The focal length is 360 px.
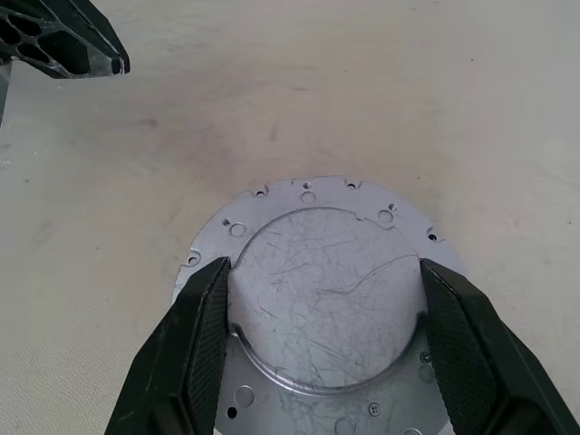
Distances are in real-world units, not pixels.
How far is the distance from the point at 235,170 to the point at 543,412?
0.147 meters

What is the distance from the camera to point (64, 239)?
0.532ft

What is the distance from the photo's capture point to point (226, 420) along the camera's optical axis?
8.6 cm

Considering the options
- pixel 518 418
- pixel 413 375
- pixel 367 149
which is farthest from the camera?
pixel 367 149

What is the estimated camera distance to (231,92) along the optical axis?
7.88 inches

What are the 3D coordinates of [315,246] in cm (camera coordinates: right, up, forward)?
(0.9, -0.9, 10.4)

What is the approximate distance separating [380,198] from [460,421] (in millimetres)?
65

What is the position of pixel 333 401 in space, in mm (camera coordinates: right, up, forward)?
(11, -44, 85)

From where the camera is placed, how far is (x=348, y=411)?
85 mm

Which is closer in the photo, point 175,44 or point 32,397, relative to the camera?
point 32,397

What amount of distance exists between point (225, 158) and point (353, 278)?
10.7 centimetres

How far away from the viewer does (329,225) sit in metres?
0.108

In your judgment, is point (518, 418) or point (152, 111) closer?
point (518, 418)

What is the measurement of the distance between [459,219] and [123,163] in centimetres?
16.5

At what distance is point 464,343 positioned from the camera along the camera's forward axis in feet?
0.240

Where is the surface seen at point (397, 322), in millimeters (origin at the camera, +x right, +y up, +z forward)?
(29, -27, 92)

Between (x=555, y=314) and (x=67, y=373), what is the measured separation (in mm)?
187

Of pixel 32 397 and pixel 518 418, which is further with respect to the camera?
pixel 32 397

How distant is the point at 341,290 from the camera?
9.6 centimetres

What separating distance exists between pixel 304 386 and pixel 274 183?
0.201 ft

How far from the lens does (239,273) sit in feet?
0.330

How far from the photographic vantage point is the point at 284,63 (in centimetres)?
20.7

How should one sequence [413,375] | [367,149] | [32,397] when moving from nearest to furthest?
[413,375] → [32,397] → [367,149]
